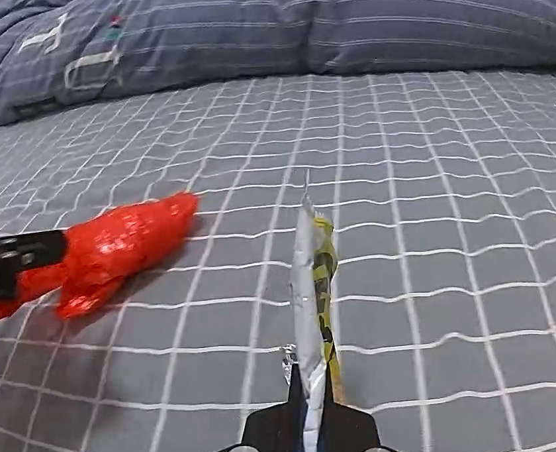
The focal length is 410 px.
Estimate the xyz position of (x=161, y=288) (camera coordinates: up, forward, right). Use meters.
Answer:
(-0.044, 0.288, -0.085)

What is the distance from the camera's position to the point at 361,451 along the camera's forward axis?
0.077m

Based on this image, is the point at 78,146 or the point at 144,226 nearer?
the point at 144,226

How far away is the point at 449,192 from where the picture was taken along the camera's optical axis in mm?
339

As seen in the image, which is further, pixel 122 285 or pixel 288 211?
pixel 288 211

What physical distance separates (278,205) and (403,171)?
5.03 inches

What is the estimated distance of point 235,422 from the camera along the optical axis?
0.644 ft

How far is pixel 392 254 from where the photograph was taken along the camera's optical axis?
0.283 meters

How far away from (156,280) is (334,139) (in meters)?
0.269

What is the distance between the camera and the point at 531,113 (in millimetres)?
484

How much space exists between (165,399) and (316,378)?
0.150 metres

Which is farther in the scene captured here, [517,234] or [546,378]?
[517,234]

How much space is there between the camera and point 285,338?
9.28 inches

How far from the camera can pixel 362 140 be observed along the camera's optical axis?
450mm

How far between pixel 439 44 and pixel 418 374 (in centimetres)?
59.6

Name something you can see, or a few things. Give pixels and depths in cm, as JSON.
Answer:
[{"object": "red bag", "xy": [124, 250], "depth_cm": 27.2}, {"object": "folded blue duvet", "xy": [277, 18], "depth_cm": 61.5}]

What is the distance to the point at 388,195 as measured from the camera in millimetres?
348

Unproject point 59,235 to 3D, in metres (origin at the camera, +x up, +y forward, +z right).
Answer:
(-0.002, 0.204, -0.122)
